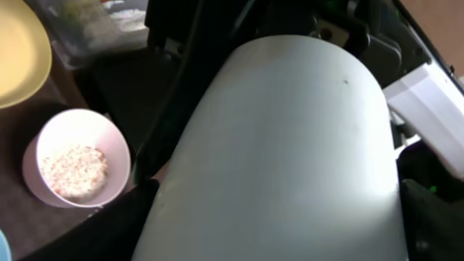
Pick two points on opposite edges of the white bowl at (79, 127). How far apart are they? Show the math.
Real size ≈ 12.0 cm
Edge pixels: (76, 109), (76, 207)
Size in pixels = 207 − 109 = 98 px
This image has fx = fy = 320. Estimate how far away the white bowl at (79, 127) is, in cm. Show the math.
Depth = focal length × real size / size in pixels = 320 × 12.0 / 98 = 39.2 cm
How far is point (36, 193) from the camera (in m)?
0.35
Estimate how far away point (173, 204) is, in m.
0.07
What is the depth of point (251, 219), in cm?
6.5
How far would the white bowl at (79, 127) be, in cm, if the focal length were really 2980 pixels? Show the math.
Depth = focal length × real size / size in pixels = 2980 × 12.0 / 98 = 364.9 cm
